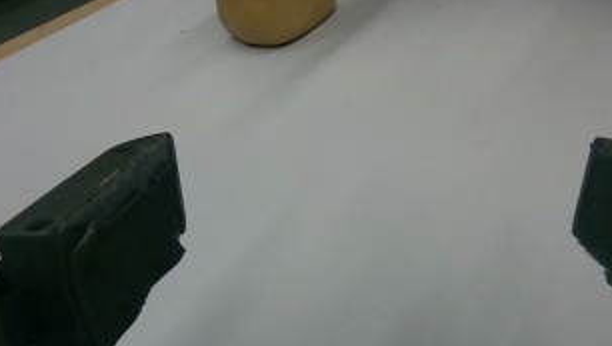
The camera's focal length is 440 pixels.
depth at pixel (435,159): 18.9 centimeters.
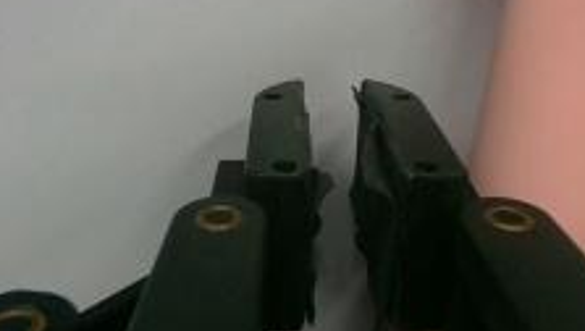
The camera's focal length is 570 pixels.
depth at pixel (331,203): 10.4 centimeters.
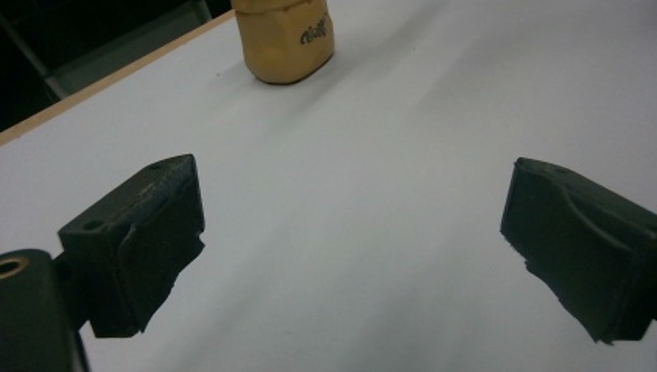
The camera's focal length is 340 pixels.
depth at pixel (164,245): 7.7 centimeters.
